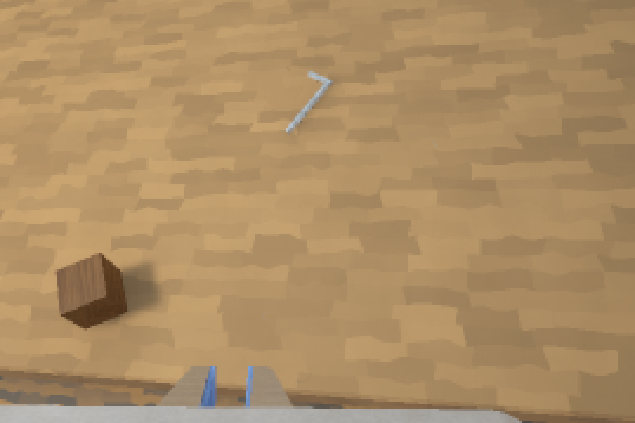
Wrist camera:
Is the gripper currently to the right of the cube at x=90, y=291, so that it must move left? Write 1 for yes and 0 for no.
1
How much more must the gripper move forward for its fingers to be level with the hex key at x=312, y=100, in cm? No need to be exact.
30
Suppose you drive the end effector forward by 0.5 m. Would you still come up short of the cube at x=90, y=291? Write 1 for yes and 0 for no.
0
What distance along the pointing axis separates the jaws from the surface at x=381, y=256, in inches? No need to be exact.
8
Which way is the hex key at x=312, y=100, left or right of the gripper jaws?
right
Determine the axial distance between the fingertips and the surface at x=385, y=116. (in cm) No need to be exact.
28
